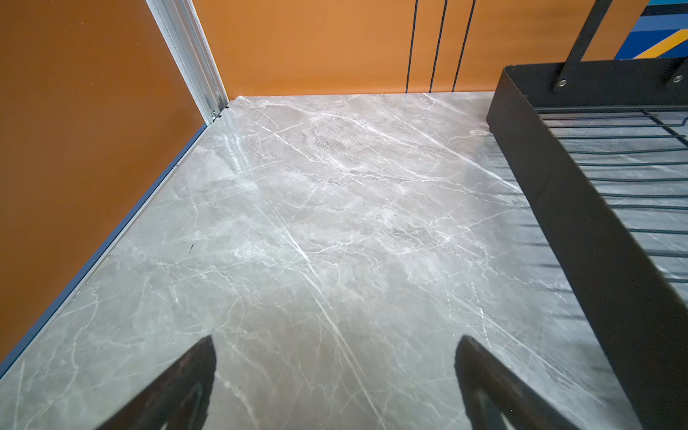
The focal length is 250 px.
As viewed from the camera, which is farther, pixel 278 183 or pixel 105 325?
pixel 278 183

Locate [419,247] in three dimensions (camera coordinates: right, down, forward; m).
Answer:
(0.062, 0.025, 0.208)

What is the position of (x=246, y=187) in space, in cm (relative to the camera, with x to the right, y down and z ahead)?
(-10.6, -2.8, 26.7)

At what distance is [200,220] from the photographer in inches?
9.51

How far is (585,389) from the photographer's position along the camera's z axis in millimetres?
143

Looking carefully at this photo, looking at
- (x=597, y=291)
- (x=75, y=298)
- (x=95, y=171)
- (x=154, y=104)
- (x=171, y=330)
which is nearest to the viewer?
(x=597, y=291)

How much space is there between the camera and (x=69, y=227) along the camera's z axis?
0.232 meters

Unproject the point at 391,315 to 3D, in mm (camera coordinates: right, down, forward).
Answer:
(33, 65, 175)

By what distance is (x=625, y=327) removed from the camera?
4.90 inches

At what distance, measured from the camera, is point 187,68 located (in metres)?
0.378

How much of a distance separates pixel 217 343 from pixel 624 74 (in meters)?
0.424

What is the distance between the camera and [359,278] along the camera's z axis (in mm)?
193

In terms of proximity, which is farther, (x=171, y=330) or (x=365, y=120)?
(x=365, y=120)

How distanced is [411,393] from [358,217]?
128 millimetres

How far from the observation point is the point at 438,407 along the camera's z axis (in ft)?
0.468

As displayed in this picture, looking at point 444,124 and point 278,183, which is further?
point 444,124

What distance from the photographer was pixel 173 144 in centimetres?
36.3

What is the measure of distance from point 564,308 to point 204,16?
0.534 meters

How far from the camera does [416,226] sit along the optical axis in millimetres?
221

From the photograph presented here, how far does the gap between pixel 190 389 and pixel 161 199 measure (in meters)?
0.252

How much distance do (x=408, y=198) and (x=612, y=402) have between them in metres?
0.170

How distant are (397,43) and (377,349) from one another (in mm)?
384

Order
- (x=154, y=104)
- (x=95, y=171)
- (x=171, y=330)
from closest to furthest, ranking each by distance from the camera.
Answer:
(x=171, y=330), (x=95, y=171), (x=154, y=104)
